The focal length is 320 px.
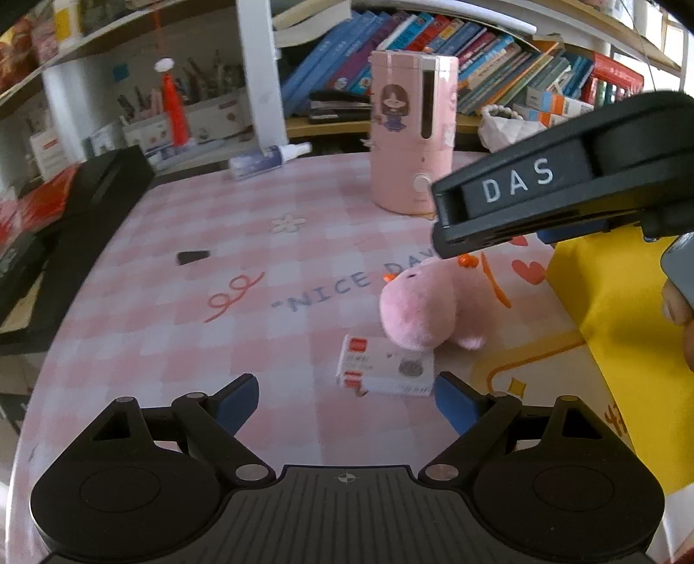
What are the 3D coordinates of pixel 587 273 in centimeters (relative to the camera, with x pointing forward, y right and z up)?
(19.3, 17.8, 1.9)

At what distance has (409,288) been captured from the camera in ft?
0.578

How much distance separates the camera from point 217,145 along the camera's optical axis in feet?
1.696

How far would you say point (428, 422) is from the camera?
17.1 centimetres

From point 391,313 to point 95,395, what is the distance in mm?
225

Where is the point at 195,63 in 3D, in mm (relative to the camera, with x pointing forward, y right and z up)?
(487, -320, 494)

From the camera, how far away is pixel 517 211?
0.214 ft

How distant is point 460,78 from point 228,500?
0.626 meters

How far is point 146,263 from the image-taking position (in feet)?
0.946

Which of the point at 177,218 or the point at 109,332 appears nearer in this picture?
the point at 109,332

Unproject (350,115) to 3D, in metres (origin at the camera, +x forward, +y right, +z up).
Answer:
(0.448, 0.003, 0.287)

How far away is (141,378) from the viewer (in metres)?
0.195

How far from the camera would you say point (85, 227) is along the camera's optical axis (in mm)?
296

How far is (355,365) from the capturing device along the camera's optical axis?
0.184m

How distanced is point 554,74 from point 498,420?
701 mm

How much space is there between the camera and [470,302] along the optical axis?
0.589 feet

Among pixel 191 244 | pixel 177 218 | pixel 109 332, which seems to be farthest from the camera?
pixel 177 218

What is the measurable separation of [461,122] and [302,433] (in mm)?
522

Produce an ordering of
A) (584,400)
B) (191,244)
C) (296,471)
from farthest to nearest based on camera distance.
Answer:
(191,244), (584,400), (296,471)

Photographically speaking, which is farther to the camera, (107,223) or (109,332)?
(107,223)

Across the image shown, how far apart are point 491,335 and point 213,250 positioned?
0.845ft

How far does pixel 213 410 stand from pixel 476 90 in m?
0.624

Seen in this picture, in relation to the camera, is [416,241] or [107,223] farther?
[107,223]
